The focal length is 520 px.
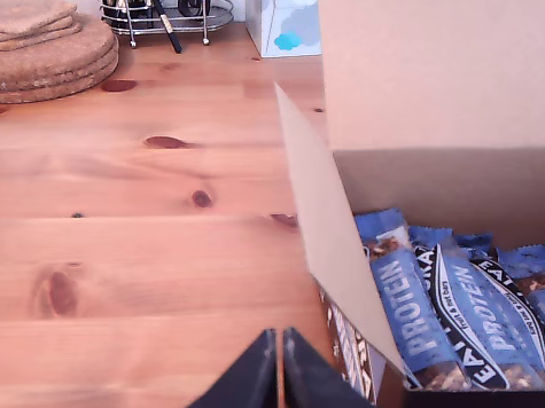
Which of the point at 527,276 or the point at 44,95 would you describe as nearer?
the point at 527,276

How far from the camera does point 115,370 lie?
9.98 inches

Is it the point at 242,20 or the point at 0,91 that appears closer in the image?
the point at 0,91

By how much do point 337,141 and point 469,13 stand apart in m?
0.106

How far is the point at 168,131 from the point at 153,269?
0.172 m

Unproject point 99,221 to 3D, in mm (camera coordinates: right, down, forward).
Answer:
(-117, 12, 348)

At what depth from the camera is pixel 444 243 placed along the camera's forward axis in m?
0.264

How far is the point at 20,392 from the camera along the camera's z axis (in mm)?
243

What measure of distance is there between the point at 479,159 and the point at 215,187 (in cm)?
18.4

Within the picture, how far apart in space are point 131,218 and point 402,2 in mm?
214

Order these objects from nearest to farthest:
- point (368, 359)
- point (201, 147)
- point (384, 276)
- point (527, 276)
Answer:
point (368, 359), point (384, 276), point (527, 276), point (201, 147)

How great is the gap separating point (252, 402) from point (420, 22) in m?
0.251

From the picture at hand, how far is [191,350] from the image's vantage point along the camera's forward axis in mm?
264

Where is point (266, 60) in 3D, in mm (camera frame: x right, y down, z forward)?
(-6, -156, 574)

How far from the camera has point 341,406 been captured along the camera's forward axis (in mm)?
89

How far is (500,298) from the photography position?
26.2cm

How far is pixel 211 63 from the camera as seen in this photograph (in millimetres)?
567

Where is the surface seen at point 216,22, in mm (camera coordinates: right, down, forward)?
(-70, -226, 661)

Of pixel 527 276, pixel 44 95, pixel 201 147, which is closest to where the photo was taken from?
pixel 527 276

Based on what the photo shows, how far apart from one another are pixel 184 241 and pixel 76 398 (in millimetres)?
121

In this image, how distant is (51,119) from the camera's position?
1.522ft

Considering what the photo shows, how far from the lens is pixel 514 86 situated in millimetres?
277

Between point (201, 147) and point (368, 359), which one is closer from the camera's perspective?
point (368, 359)
